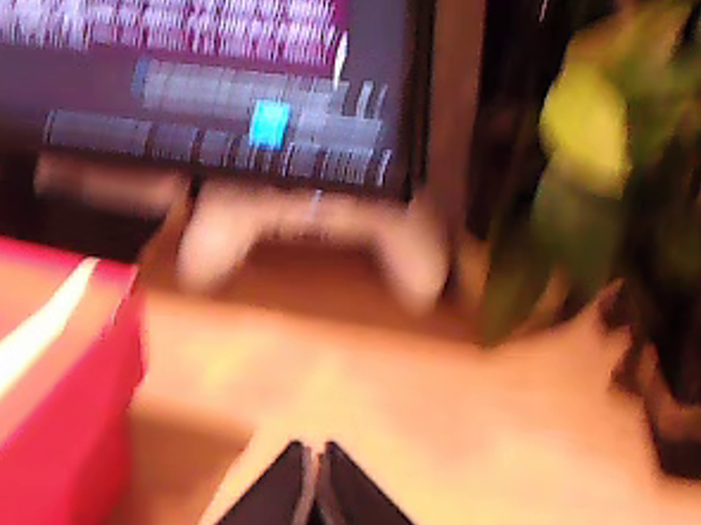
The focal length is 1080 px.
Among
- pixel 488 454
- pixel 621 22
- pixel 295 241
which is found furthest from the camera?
pixel 295 241

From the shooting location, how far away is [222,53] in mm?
482

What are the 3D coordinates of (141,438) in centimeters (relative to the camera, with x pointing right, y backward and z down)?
(-10.1, -52.1, 8.5)

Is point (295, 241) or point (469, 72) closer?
point (469, 72)

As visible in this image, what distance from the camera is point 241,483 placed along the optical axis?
497mm

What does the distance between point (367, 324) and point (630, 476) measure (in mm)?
169

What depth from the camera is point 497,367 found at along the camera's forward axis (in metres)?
0.58

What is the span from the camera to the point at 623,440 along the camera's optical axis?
528 millimetres

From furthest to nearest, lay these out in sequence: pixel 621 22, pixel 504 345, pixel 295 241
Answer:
pixel 295 241 → pixel 504 345 → pixel 621 22

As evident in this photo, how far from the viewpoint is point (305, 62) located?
0.47 metres

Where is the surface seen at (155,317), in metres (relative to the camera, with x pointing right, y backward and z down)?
(-0.111, -0.610, 0.031)

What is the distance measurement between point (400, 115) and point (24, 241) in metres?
0.29

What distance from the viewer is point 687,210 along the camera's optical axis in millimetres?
477

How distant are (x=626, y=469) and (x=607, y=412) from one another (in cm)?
4.2

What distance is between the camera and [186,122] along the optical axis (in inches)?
19.82

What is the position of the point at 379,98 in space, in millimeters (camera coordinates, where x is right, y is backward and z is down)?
(12, -474, -72)

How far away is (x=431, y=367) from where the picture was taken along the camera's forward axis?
1.890 ft

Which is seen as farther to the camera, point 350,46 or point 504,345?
point 504,345

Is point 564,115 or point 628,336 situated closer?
point 564,115

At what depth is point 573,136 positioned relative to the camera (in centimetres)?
45.1

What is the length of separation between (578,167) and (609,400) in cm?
15.3

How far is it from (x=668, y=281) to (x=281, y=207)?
228 mm

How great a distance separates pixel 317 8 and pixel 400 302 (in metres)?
0.22
